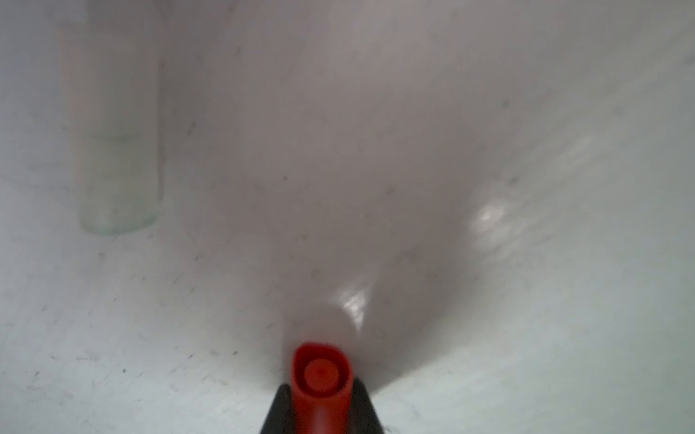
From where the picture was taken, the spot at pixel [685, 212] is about 2.4 inches away.
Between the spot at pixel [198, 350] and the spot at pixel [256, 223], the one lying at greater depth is the spot at pixel [198, 350].
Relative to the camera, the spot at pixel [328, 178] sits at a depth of 2.5 inches.
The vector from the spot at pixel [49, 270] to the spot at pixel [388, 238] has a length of 3.6 inches.
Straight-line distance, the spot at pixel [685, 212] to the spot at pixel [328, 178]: 2.5 inches.
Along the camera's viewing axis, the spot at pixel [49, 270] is 3.1 inches out.
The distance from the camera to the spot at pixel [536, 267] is 2.7 inches.
